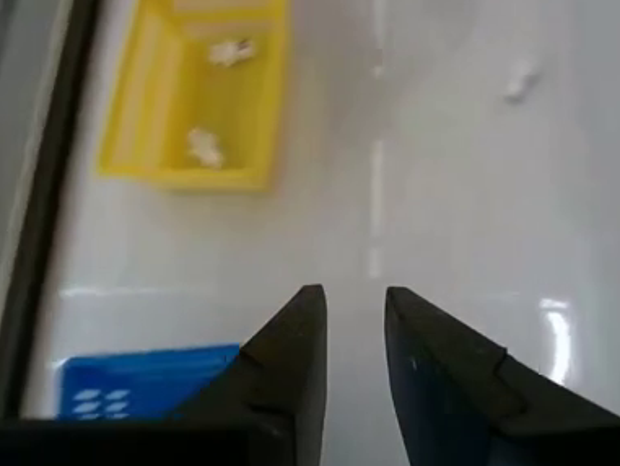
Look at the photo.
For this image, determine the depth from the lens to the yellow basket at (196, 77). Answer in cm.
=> 40.1 cm.
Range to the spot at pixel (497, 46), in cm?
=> That's 35.4 cm.
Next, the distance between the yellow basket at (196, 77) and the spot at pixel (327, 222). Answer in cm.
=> Looks like 15.9 cm.
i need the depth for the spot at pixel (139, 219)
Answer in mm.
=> Somewhere near 382 mm.
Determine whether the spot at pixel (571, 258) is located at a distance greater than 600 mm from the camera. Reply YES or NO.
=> NO
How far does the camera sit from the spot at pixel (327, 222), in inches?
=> I'd say 13.6 in.
